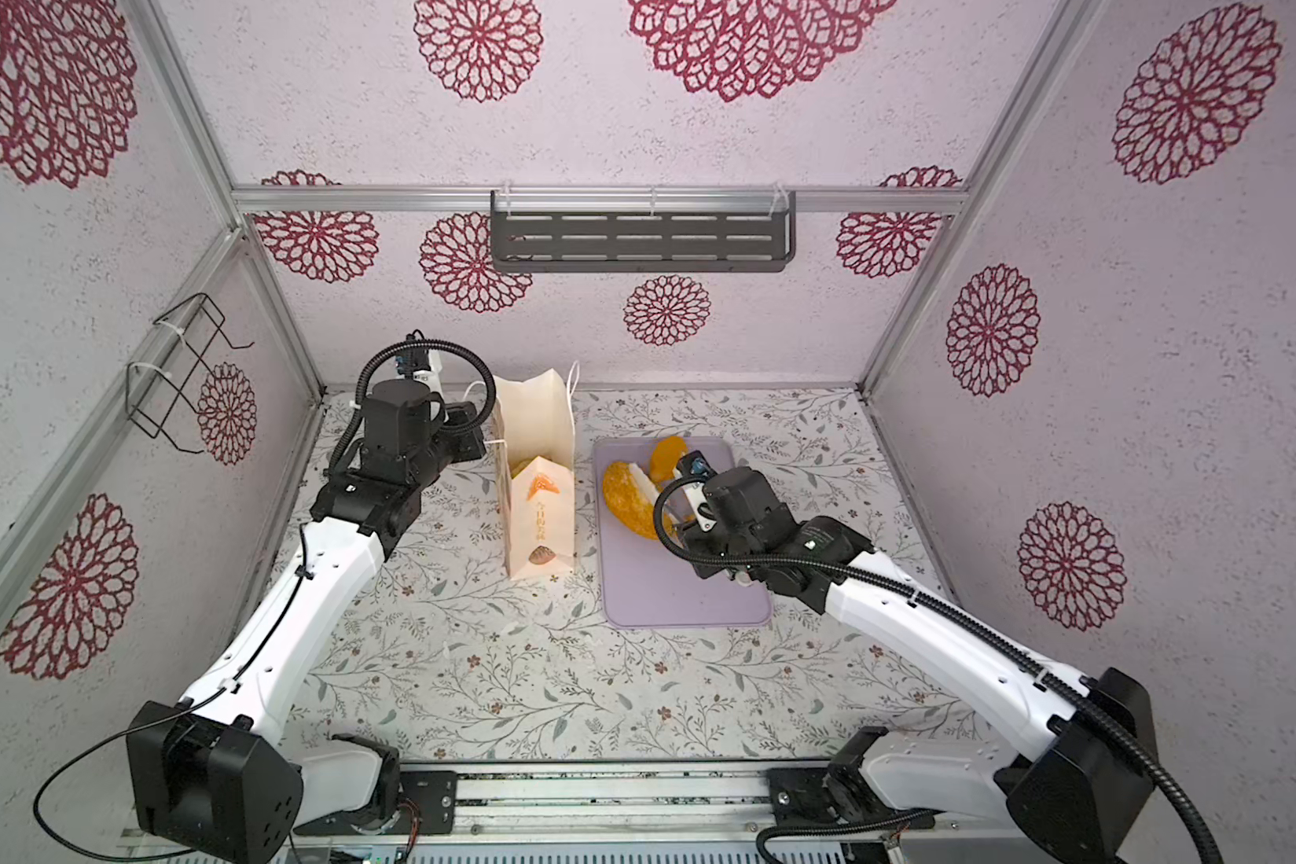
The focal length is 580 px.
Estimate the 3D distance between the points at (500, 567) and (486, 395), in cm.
44.5
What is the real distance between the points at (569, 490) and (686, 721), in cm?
36.8
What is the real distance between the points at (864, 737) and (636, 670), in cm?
30.7
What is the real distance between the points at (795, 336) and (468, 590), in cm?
81.2
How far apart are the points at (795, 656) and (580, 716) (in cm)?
33.6
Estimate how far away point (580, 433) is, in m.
1.173
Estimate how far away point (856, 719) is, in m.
0.824
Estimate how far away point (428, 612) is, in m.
0.928
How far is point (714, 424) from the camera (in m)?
1.182
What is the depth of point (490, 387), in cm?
60.3
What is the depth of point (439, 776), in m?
0.776
